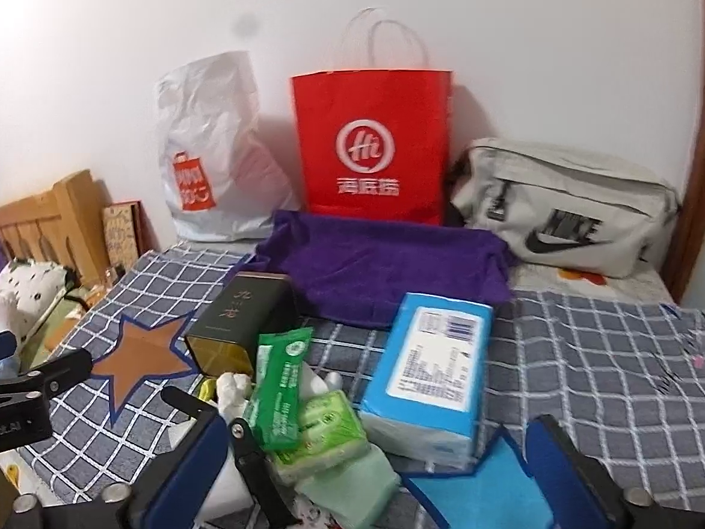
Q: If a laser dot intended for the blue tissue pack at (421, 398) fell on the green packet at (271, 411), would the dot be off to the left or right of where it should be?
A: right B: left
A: B
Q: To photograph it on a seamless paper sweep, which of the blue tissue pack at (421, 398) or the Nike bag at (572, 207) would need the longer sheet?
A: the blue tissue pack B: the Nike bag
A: B
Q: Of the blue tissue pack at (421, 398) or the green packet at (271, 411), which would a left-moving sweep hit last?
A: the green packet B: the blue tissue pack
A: A
